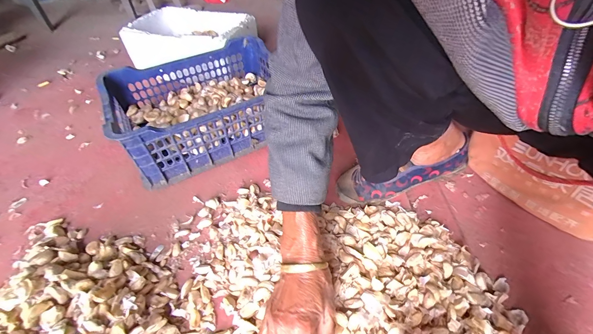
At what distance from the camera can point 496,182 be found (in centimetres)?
52.0

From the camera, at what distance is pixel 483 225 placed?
47.2 centimetres

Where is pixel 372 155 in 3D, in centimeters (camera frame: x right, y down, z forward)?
(9.0, -1.3, 32.4)

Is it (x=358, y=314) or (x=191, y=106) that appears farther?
(x=191, y=106)

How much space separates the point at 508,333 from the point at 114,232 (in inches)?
24.04

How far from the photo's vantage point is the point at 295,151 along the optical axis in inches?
13.04

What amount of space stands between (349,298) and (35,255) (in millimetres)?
481

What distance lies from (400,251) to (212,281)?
0.958ft

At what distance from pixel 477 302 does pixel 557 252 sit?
19.4 cm

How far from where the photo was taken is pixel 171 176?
1.818 ft

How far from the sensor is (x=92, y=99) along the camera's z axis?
78.0 centimetres

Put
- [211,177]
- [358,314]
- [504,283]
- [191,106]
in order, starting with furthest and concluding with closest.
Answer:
[191,106] > [211,177] > [504,283] > [358,314]

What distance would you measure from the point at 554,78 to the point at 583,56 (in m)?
0.018

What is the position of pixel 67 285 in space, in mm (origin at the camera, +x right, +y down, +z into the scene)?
(-310, 160, 373)

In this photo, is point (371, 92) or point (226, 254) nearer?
point (371, 92)

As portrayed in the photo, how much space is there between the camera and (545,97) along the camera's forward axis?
0.180 metres

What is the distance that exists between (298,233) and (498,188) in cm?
42.5

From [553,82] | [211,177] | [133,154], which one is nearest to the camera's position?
[553,82]

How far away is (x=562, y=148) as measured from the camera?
1.039 feet

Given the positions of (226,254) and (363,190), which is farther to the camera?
(363,190)

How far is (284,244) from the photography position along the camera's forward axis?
1.120 ft

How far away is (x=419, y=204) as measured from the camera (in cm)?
49.9

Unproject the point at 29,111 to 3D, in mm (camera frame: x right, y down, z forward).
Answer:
(-698, -144, 721)
